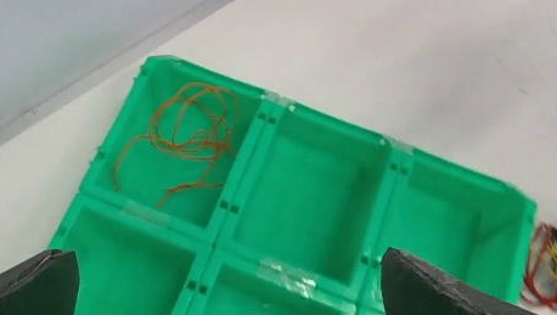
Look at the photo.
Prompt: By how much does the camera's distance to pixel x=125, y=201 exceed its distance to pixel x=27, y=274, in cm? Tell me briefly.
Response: Taking pixel x=27, y=274 as the reference, pixel x=125, y=201 is farther away by 30 cm.

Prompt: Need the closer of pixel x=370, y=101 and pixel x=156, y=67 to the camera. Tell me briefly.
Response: The nearer to the camera, of pixel x=370, y=101 and pixel x=156, y=67, is pixel x=156, y=67.

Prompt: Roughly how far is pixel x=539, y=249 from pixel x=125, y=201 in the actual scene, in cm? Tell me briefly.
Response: The Euclidean distance from pixel x=539, y=249 to pixel x=125, y=201 measures 40 cm.

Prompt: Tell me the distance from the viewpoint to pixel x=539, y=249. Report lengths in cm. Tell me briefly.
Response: Pixel x=539, y=249 appears at a camera distance of 53 cm.

